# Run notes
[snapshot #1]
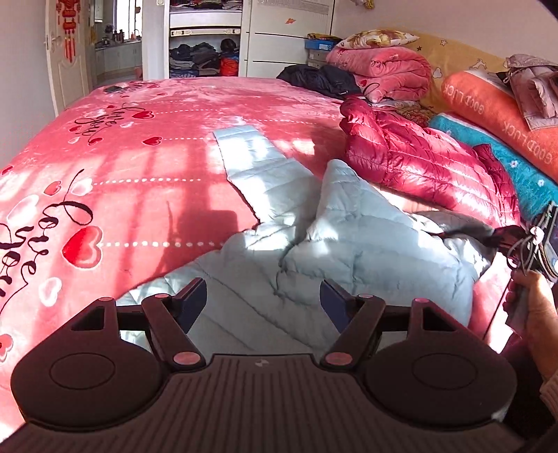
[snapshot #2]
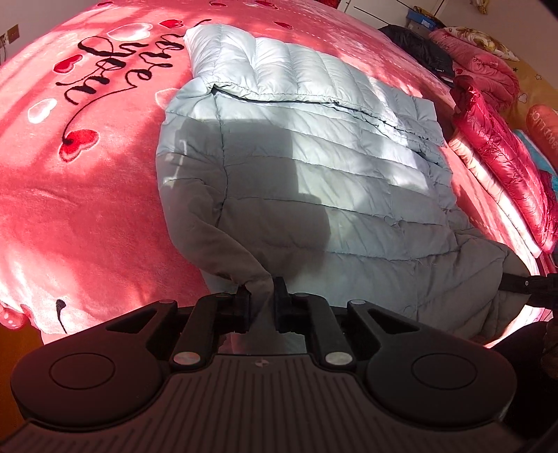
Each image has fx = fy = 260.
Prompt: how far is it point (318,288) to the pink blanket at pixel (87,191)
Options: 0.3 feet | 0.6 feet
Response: 0.6 feet

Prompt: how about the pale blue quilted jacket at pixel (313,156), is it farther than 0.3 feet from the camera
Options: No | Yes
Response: Yes

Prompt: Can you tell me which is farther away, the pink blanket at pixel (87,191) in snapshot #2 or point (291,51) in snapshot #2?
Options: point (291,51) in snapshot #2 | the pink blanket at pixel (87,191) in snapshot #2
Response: point (291,51) in snapshot #2

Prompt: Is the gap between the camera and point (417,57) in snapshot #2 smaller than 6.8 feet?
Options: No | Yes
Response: Yes

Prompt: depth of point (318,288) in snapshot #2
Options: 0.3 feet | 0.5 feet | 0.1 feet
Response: 0.5 feet

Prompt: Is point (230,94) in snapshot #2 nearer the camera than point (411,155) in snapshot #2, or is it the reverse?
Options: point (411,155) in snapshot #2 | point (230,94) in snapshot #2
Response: point (230,94) in snapshot #2

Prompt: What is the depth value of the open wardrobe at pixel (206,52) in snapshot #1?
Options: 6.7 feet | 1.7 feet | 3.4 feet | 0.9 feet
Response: 6.7 feet

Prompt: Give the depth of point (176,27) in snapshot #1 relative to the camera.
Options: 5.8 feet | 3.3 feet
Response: 5.8 feet

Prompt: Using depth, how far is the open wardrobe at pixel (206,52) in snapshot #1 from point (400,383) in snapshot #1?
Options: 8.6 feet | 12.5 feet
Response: 8.6 feet

